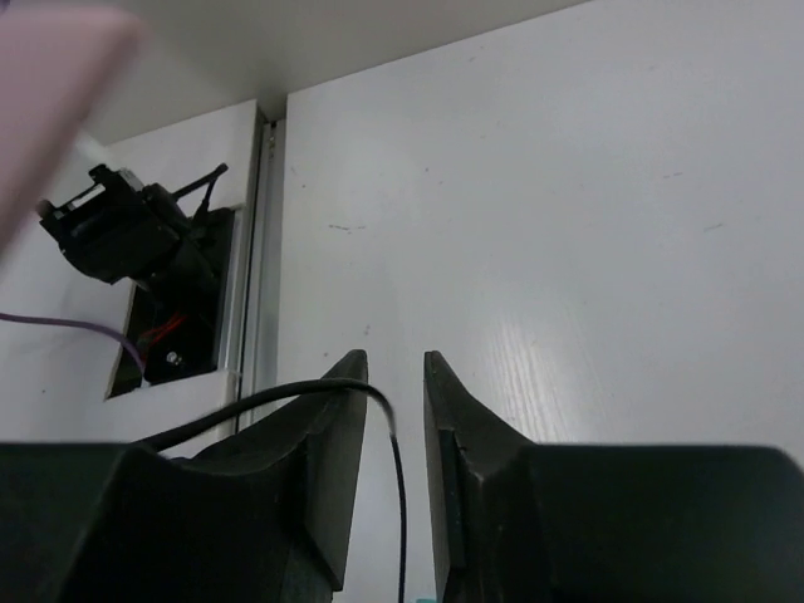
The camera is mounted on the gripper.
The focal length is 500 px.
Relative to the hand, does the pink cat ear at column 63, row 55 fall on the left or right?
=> left
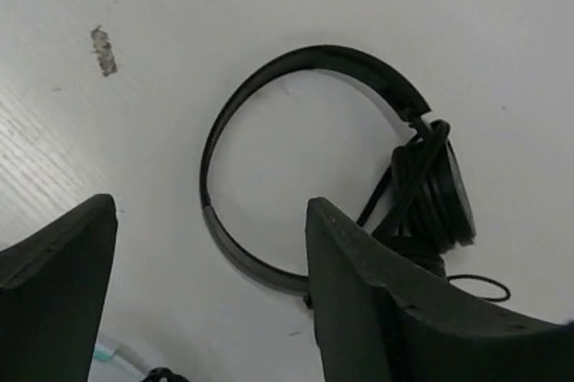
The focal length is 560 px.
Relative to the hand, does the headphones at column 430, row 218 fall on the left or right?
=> right
